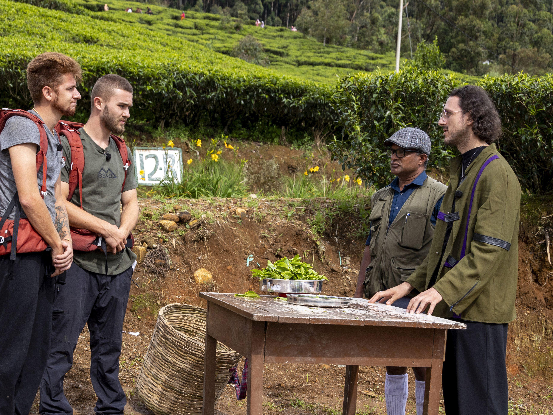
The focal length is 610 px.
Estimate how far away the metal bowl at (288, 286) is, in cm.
341.4
